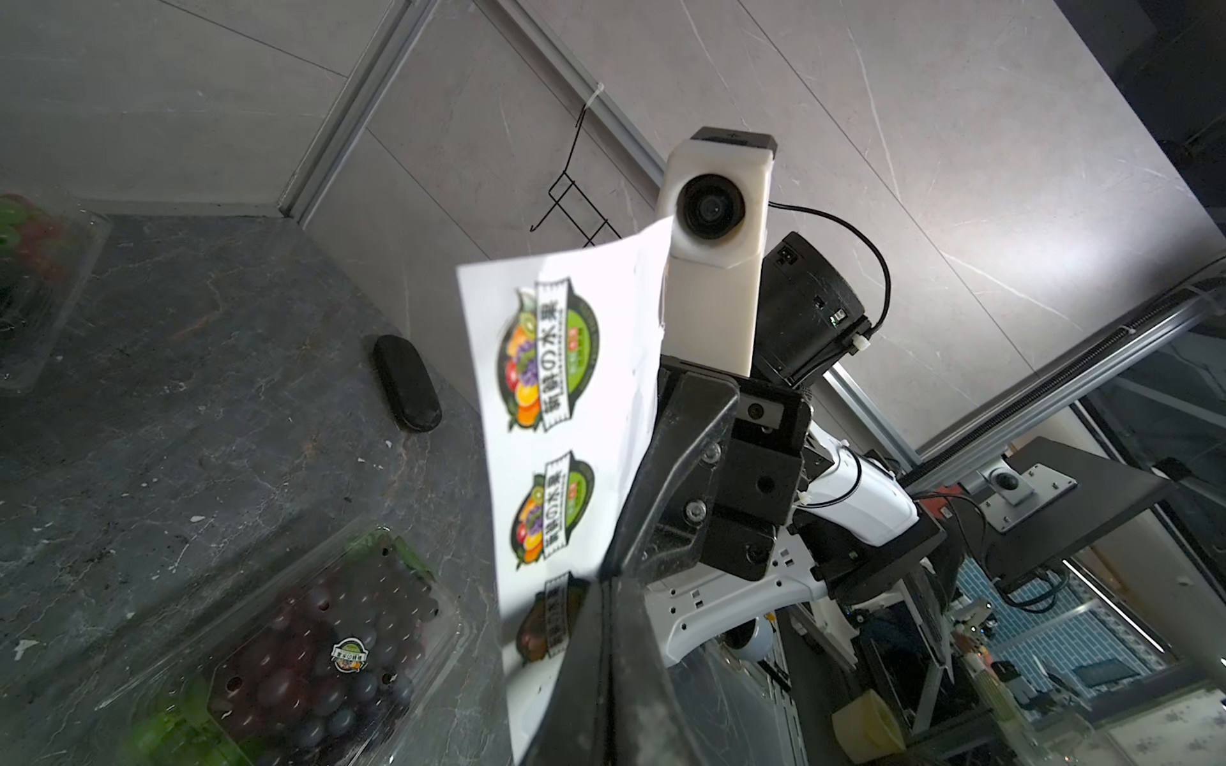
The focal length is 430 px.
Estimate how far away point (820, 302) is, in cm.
21.7
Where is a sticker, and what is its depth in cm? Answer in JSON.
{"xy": [551, 339], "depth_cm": 6.6}
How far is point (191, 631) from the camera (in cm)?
32.6
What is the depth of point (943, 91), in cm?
56.8
